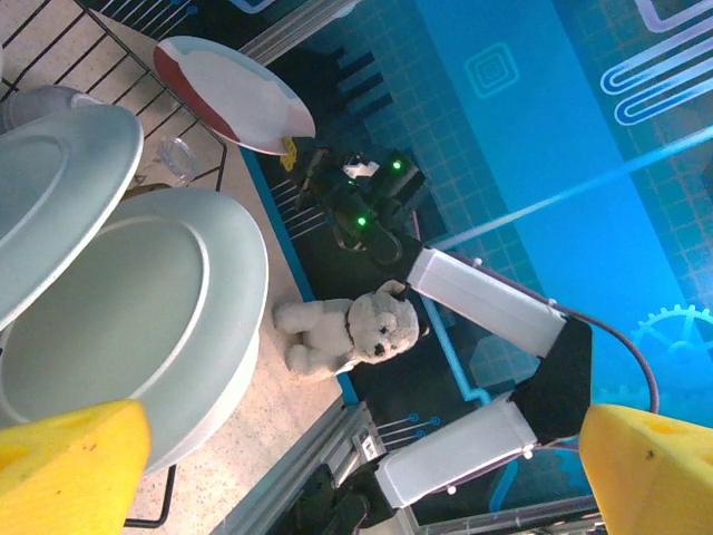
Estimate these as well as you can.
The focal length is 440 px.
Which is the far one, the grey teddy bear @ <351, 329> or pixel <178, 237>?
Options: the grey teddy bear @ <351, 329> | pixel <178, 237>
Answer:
the grey teddy bear @ <351, 329>
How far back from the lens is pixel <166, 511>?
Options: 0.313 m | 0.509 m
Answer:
0.313 m
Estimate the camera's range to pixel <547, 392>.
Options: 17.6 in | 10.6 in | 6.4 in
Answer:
17.6 in
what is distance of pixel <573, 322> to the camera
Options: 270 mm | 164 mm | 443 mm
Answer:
443 mm
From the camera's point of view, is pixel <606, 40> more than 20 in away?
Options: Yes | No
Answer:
Yes
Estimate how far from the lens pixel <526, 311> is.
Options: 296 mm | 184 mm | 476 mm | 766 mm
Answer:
476 mm
